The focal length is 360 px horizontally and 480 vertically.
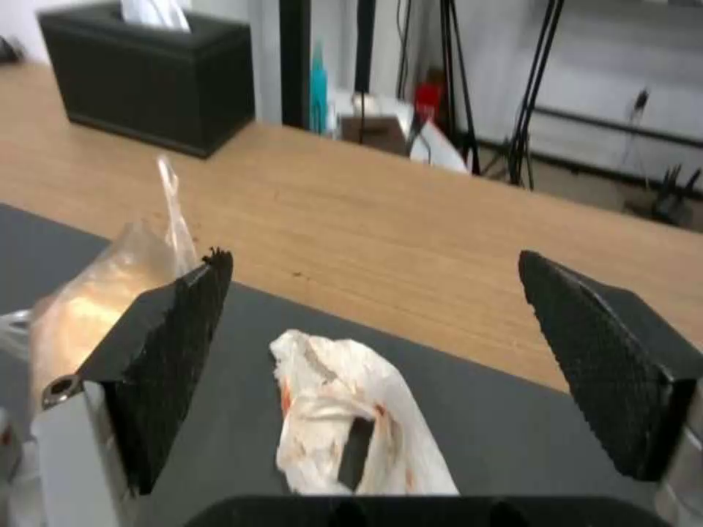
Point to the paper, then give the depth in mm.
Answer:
(351, 417), 210 mm

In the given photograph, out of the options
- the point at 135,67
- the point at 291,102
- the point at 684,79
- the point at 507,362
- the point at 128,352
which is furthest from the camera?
the point at 684,79

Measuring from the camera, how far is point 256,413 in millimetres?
218

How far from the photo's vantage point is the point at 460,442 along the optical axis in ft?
0.719

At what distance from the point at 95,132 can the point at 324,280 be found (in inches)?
14.83

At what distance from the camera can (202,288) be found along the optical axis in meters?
0.104

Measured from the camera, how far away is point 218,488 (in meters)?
0.187

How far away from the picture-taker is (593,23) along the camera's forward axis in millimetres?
1941

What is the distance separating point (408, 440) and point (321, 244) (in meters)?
0.175

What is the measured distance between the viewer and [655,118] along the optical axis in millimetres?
2063

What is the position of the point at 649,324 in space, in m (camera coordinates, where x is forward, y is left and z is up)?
(0.082, -0.069, -0.011)

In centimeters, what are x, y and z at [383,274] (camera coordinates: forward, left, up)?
(31.8, -2.7, -0.7)

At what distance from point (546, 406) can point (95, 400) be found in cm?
25.8

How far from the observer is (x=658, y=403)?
0.072 meters

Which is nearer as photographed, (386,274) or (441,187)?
(386,274)

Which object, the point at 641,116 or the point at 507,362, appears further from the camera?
the point at 641,116

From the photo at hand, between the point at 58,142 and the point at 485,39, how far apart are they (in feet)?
7.348

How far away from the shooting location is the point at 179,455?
195mm
